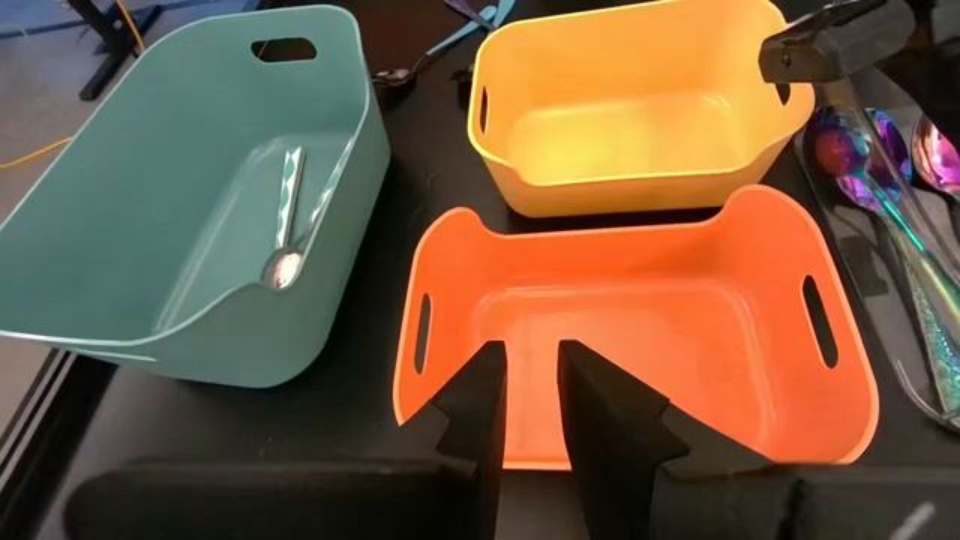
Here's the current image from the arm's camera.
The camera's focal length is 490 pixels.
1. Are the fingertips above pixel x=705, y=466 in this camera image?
Yes.
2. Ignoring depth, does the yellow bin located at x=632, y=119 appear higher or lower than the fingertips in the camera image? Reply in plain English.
The yellow bin located at x=632, y=119 is higher in the camera image.
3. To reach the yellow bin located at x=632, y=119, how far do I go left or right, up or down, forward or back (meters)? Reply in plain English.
The arm brings its fingertips to the yellow bin located at x=632, y=119 by translating the gripper 0.108 m right, 0.040 m up and 0.314 m forward.
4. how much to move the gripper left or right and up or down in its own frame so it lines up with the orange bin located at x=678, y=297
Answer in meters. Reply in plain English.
The in-plane displacement from the gripper axis to the orange bin located at x=678, y=297 amounts to 0.111 m right and 0.062 m down.
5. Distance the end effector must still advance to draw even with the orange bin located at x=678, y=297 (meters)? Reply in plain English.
Moving straight along its axis, the tool tip reaches the level of the orange bin located at x=678, y=297 after 0.185 m.
